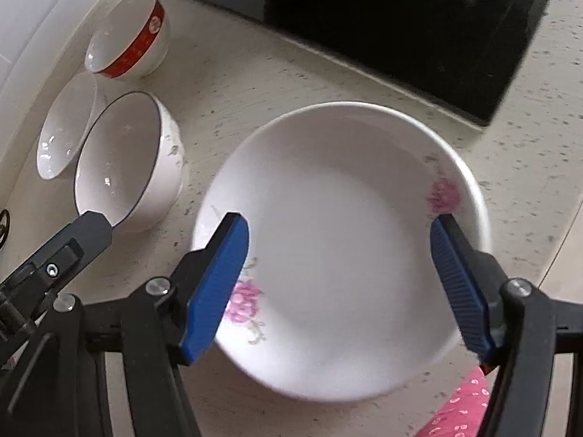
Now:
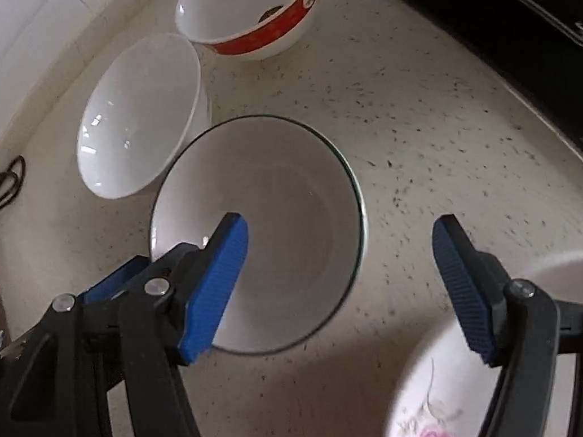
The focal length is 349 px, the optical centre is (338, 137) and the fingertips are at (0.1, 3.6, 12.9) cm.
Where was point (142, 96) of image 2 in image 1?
[75, 118]
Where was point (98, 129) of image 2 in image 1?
[52, 144]
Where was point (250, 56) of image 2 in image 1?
[130, 74]
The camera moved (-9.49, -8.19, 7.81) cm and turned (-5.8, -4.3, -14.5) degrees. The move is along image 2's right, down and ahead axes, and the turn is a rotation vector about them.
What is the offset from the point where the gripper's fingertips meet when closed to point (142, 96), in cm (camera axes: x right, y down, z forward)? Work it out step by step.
Same point in image 1: (75, 118)
Lens distortion: too large to triangulate
Depth by eye: about 21.4 cm
Right of the camera: about -13.7 cm
Down from the camera: about -2.9 cm
From the fingertips = (right, down, depth) - fingertips = (-13.7, -2.9, 21.4) - (0.1, 3.6, 12.9) = (-13.8, -6.5, 8.5) cm
Between the fingers? no
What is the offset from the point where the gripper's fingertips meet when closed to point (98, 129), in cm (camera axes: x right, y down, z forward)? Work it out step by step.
Same point in image 1: (52, 144)
Lens distortion: too large to triangulate
Depth by eye: about 19.9 cm
Right of the camera: about -16.6 cm
Down from the camera: about -0.5 cm
From the fingertips = (right, down, depth) - fingertips = (-16.6, -0.5, 19.9) - (0.1, 3.6, 12.9) = (-16.7, -4.1, 7.0) cm
Between the fingers? no
